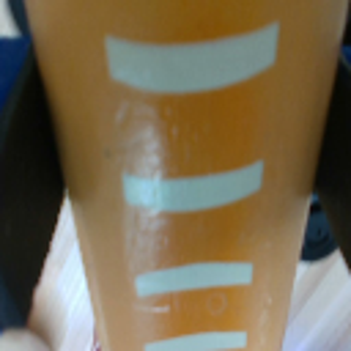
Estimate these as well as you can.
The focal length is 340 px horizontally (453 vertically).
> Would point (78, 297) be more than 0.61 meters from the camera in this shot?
no
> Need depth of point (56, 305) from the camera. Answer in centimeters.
Looks like 43.4 centimeters.
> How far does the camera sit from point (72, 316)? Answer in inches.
About 17.4 inches.
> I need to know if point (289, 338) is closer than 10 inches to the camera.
no
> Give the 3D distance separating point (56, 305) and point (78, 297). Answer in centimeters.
Around 2.9 centimeters.
